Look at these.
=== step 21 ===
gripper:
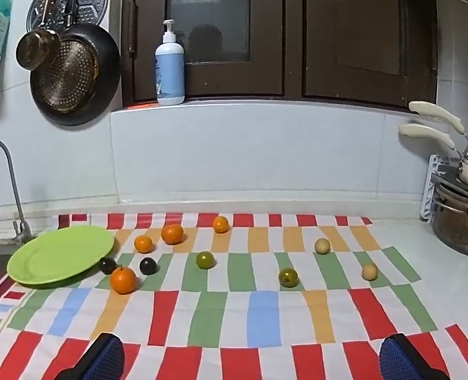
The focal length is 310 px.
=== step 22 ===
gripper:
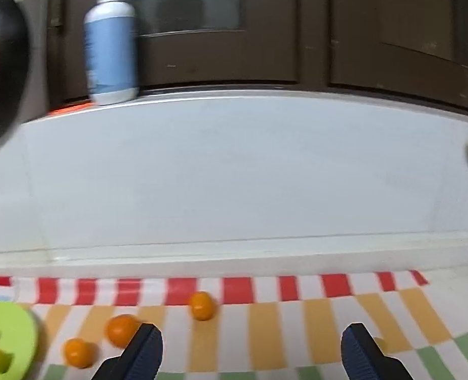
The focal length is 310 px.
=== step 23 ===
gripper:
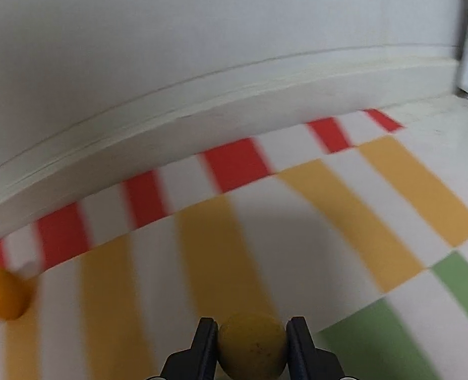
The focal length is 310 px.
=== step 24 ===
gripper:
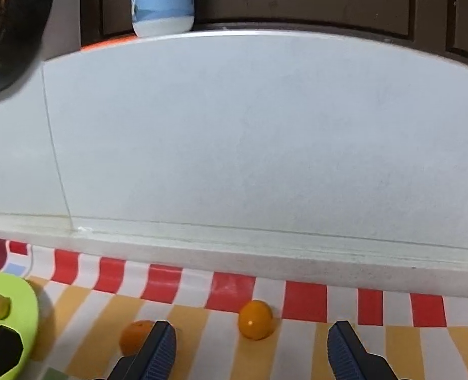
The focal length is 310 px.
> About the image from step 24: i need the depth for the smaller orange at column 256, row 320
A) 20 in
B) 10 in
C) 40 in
B
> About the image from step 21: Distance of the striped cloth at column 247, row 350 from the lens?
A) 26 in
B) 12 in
B
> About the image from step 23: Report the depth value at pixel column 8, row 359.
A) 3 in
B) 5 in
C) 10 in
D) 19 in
B
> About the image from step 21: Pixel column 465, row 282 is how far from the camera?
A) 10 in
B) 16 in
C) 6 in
B
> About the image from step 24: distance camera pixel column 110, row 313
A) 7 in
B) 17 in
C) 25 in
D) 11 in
D
